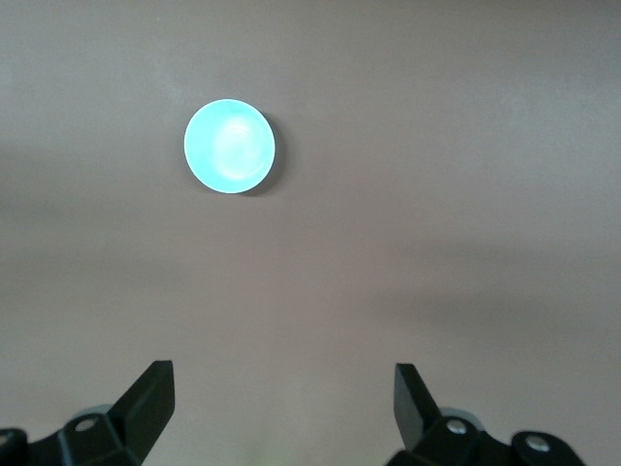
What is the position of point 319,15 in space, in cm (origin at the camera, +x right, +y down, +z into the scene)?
(0.9, -28.6, 48.6)

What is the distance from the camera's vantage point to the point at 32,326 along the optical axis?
612 mm

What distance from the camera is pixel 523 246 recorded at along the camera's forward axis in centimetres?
53.5

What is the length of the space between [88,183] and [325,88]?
14.69 inches

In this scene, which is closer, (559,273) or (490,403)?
(559,273)

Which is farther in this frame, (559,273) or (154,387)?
(559,273)

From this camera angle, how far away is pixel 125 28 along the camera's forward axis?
1.652 feet

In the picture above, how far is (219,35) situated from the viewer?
0.499 m

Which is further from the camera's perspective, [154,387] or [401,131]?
[401,131]

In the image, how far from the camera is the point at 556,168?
0.509m

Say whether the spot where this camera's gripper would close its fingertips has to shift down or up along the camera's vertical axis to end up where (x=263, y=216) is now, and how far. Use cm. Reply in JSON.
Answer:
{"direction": "up", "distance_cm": 8.7}

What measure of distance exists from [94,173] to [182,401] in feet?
1.289

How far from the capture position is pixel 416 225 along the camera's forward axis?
53.9cm

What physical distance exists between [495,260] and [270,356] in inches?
14.65

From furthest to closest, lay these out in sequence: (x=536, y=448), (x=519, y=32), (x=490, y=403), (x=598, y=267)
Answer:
1. (x=490, y=403)
2. (x=598, y=267)
3. (x=519, y=32)
4. (x=536, y=448)

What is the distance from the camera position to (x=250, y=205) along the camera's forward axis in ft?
1.797

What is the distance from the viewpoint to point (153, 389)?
0.130 metres

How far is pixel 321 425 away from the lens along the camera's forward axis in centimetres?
62.1

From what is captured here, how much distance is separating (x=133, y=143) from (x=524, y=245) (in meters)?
0.580

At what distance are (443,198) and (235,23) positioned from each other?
36.9 centimetres

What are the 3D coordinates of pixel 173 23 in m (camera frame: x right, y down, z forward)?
(-0.187, -0.283, 0.499)

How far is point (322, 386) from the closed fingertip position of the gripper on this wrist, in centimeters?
47.9

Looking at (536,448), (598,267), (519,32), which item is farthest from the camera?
(598,267)

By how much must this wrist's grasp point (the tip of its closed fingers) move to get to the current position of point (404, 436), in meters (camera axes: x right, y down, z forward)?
(0.043, 0.012, -0.031)

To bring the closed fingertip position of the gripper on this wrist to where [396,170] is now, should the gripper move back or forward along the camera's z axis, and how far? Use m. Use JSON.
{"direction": "forward", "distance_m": 0.360}

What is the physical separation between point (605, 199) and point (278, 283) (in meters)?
0.476

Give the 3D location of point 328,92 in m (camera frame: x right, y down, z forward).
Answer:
(0.021, -0.192, 0.507)
